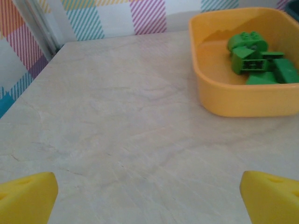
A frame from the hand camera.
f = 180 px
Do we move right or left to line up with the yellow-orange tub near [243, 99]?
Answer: Right, judging by the image.
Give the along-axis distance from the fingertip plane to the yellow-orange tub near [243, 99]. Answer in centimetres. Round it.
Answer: The yellow-orange tub near [243, 99] is 13 centimetres ahead.
